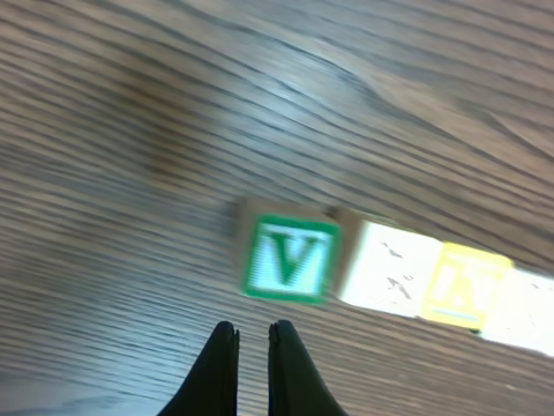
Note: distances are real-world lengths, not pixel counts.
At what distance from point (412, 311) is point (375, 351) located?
0.154 feet

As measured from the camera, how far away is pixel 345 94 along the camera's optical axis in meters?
0.149

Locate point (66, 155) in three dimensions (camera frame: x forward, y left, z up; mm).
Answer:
(131, 77, 19)

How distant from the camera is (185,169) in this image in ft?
0.464

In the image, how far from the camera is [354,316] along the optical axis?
17.0 centimetres

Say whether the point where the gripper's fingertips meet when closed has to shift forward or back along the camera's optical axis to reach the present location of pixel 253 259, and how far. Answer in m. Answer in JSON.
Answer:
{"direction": "forward", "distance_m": 0.029}

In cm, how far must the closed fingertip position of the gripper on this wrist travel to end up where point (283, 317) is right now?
7.0

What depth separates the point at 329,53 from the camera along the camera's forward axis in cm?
14.4

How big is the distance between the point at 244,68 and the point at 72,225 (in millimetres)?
88

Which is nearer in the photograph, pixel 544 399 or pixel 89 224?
pixel 89 224

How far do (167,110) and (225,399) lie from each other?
0.105m

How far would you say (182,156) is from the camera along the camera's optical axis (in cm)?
14.0

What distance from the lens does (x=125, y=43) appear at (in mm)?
128

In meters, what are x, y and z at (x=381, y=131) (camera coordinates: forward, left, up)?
(0.155, -0.042, 0.031)

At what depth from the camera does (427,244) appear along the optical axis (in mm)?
135

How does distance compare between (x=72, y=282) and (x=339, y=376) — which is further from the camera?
(x=339, y=376)

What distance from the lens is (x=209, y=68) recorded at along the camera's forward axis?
136 millimetres

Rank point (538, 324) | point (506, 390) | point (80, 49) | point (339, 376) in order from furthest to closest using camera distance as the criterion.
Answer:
point (506, 390), point (339, 376), point (538, 324), point (80, 49)

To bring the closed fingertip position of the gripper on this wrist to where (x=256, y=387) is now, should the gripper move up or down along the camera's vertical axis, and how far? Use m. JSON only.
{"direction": "down", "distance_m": 0.046}

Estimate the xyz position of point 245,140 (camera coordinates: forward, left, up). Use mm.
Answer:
(144, 13, 26)

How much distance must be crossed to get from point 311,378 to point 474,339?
6.00 inches

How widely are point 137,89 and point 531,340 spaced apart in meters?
0.178

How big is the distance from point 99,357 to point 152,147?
0.294 feet

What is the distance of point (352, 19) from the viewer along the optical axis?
0.471 ft

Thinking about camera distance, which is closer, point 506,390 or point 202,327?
point 202,327

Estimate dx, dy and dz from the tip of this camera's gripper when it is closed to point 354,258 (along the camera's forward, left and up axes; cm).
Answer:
(3.6, -3.5, 1.7)

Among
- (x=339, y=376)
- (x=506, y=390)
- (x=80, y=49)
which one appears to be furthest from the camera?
(x=506, y=390)
